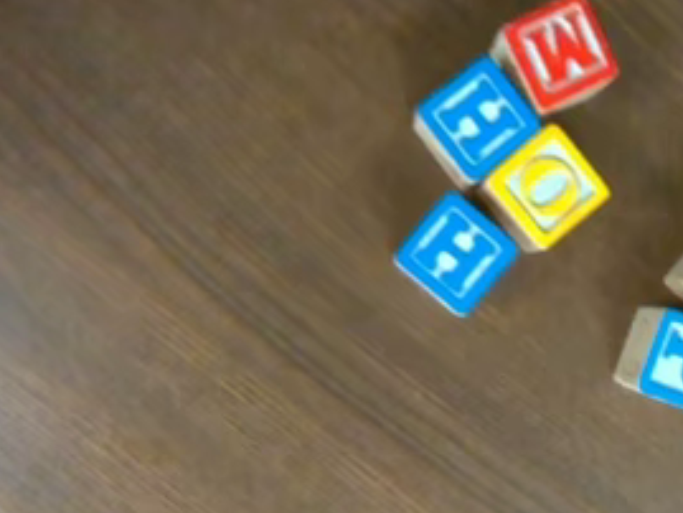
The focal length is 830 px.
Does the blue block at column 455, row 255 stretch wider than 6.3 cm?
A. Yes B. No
B
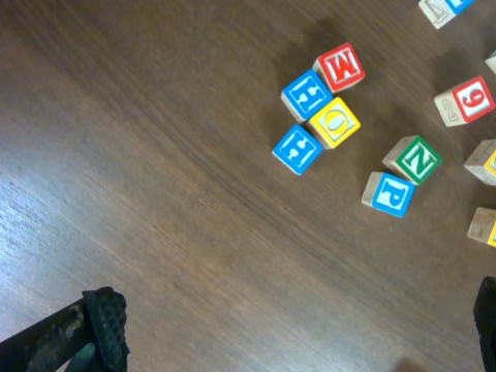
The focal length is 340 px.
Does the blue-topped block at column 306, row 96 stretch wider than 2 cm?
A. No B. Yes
B
